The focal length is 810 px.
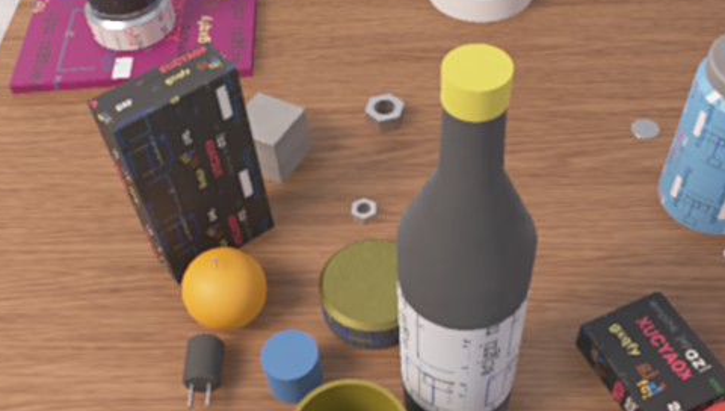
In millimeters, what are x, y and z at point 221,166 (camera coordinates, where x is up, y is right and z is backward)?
(28, -105, -605)

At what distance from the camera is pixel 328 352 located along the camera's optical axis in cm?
60.5

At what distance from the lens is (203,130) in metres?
0.573

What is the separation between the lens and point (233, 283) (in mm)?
586

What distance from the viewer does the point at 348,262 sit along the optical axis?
61.6 centimetres

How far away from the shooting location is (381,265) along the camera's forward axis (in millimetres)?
612

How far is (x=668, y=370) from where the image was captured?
1.790 ft

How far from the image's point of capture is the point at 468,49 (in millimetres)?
355

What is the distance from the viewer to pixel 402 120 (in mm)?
761

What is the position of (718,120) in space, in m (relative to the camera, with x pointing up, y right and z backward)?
(0.060, 0.251, -0.573)

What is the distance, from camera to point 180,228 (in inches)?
24.28

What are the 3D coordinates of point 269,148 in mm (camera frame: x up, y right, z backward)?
(47, -79, -689)
